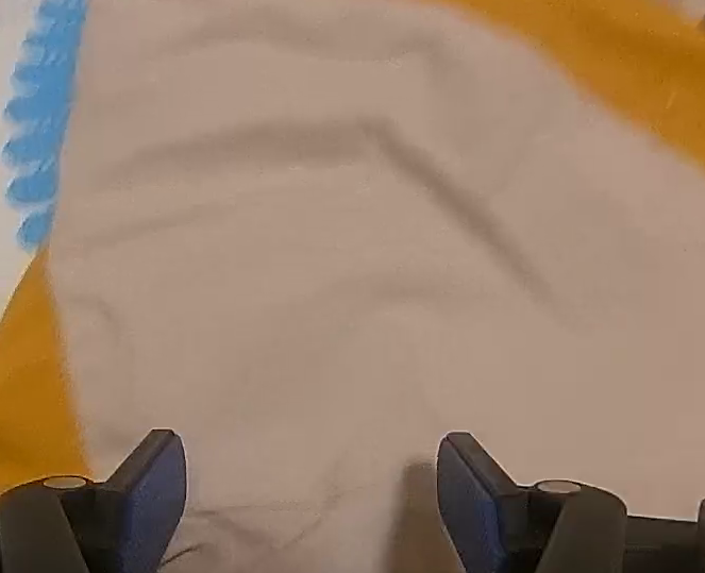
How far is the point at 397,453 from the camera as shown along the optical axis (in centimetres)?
19.5

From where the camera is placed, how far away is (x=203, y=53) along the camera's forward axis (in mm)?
222

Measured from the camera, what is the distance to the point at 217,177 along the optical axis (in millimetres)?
208

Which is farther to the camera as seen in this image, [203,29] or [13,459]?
[203,29]

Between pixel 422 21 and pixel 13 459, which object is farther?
pixel 422 21

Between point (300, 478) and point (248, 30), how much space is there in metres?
0.131

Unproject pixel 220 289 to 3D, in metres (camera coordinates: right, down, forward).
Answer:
(-0.033, 0.001, 0.199)

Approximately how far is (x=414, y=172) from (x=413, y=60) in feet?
0.137

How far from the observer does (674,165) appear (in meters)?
0.264

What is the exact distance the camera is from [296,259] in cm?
20.5

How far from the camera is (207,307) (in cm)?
19.6

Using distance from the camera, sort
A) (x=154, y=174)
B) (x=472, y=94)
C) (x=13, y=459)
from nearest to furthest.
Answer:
(x=13, y=459) < (x=154, y=174) < (x=472, y=94)

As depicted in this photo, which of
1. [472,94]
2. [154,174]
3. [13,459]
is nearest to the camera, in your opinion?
[13,459]

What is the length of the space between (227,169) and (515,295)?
87mm

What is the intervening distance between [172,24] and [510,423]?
151mm

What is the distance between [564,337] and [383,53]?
0.334 feet

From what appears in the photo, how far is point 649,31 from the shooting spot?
0.275 metres

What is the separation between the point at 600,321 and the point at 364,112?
93 millimetres

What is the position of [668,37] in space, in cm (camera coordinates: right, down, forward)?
(12.2, -9.4, 27.6)

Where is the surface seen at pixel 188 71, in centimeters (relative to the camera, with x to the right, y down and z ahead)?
(-4.7, -6.2, 22.0)

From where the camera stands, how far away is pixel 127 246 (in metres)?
0.199

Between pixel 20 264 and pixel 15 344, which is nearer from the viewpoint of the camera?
pixel 15 344

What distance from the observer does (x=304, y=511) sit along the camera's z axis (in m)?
0.184
